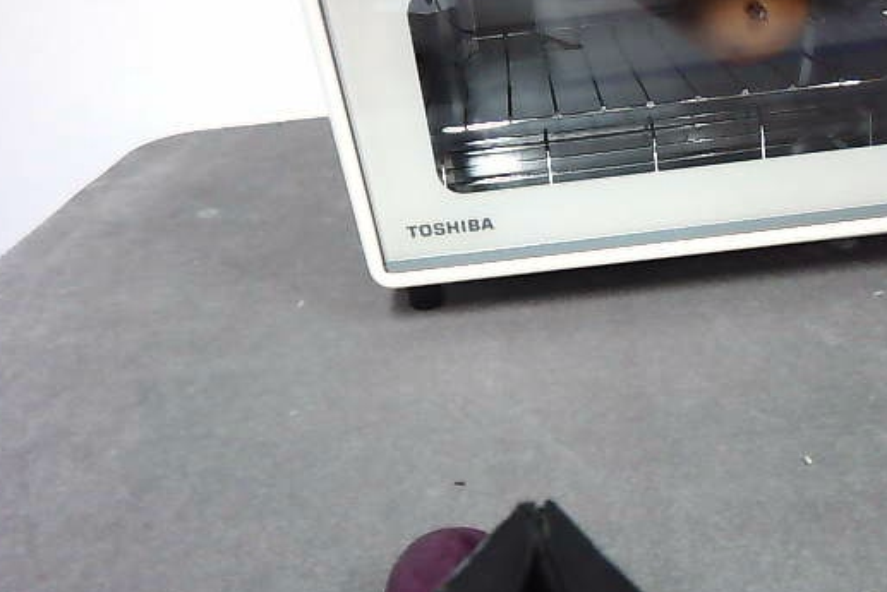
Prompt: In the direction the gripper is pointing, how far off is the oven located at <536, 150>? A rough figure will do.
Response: 26 centimetres

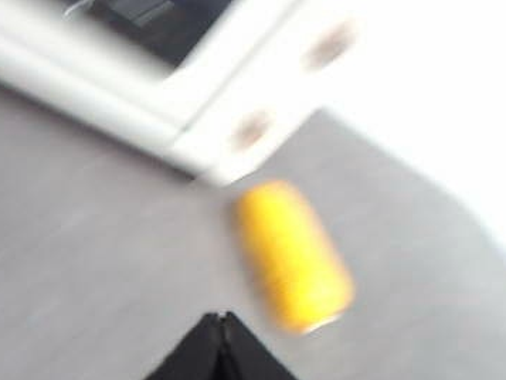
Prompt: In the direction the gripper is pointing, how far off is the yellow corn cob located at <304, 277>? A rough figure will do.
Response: 28 centimetres

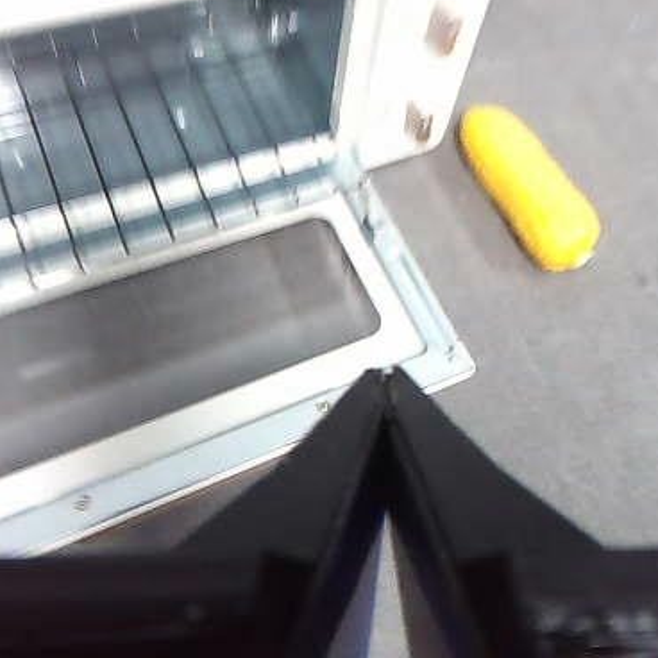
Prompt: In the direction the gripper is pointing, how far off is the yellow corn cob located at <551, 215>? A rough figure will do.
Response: 37 centimetres

